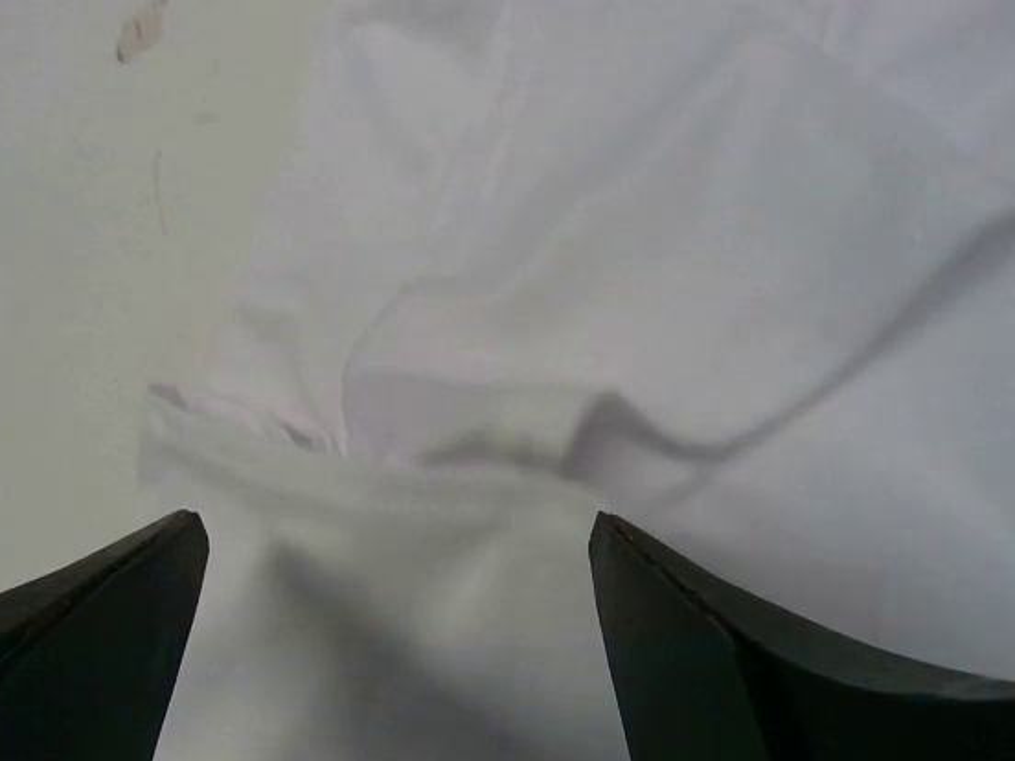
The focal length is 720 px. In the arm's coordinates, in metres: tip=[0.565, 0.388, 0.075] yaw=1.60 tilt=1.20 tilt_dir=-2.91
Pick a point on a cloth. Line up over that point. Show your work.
Cloth: pixel (666, 261)
Where the gripper would land: (485, 556)
Offset right in the image ≈ 0.052 m
Offset up in the image ≈ 0.071 m
Image right, in the arm's axes = (cos(yaw), sin(yaw)) = (cos(1.60), sin(1.60)) = (-0.029, 1.000)
Image up, in the arm's axes = (-sin(yaw), cos(yaw)) = (-1.000, -0.029)
Move = offset right × image right + offset up × image up = 0.052 × (-0.029, 1.000) + 0.071 × (-1.000, -0.029) = (-0.073, 0.050) m
Goal = tip + move = (0.565, 0.388) + (-0.073, 0.050) = (0.492, 0.438) m
Length of the move = √((-0.073)² + 0.050²) = 0.088 m
Lined up before the move (within 0.02 m)? 0.088 ≥ 0.02, so no
